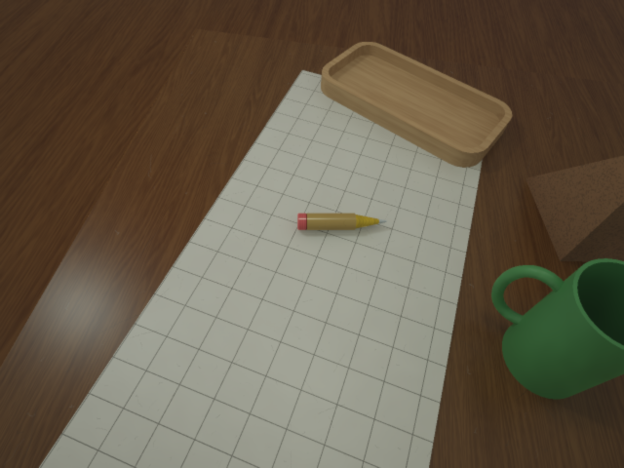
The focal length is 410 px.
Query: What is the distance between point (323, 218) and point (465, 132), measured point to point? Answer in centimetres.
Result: 24
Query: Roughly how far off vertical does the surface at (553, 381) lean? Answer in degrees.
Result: 0
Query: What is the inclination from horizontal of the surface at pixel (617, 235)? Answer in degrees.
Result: 90
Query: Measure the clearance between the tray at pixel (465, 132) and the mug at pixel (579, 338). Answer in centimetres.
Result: 19
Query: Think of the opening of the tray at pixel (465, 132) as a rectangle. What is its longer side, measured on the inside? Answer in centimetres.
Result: 23
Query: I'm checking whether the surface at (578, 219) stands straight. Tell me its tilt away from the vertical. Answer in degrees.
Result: 0
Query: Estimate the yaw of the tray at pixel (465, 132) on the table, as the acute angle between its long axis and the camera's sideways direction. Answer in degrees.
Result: 39
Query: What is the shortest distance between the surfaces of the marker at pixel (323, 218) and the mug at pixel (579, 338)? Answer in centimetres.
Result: 13
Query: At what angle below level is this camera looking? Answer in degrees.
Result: 55
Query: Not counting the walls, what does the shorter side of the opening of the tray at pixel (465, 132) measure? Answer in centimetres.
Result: 11
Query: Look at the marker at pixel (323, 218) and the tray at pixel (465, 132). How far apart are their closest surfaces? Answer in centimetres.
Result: 13
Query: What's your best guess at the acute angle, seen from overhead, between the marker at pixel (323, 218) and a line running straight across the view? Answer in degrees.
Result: 2
